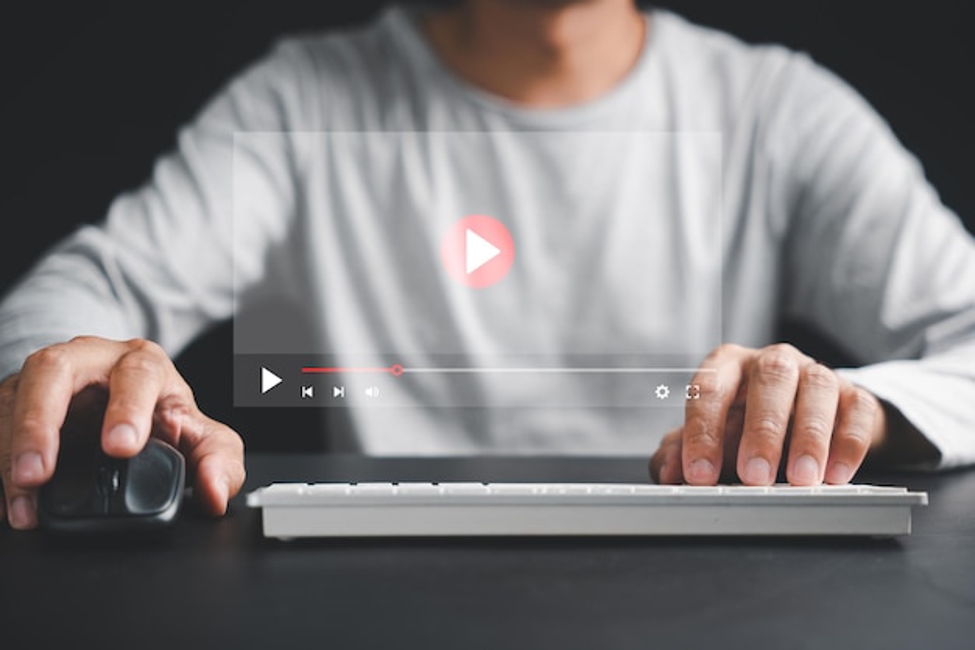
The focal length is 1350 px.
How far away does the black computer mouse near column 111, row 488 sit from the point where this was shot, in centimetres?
58.7 centimetres
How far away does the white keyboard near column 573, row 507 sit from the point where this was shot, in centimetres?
57.3 centimetres
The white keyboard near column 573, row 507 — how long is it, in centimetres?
28.8 centimetres
